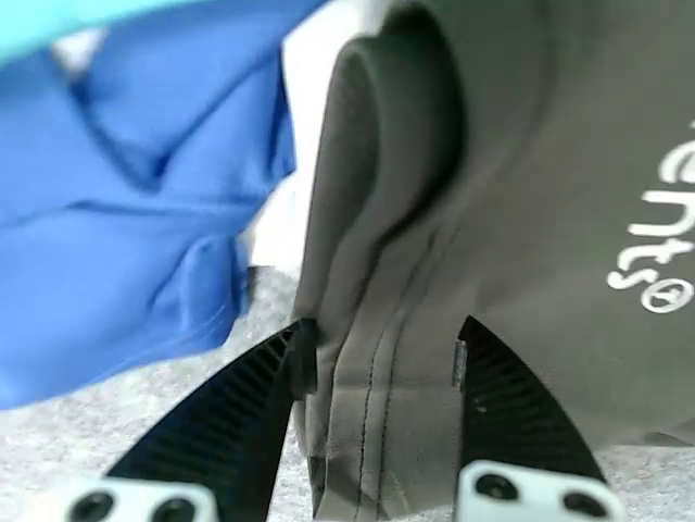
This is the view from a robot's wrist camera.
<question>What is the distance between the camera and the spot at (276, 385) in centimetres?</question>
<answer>10.4</answer>
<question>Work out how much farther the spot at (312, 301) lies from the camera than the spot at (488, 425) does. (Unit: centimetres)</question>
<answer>3.6</answer>
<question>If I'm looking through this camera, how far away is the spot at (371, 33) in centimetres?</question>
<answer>8.4</answer>
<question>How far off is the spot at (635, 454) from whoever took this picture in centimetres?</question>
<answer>20.9</answer>
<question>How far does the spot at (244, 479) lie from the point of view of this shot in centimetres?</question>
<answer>8.1</answer>
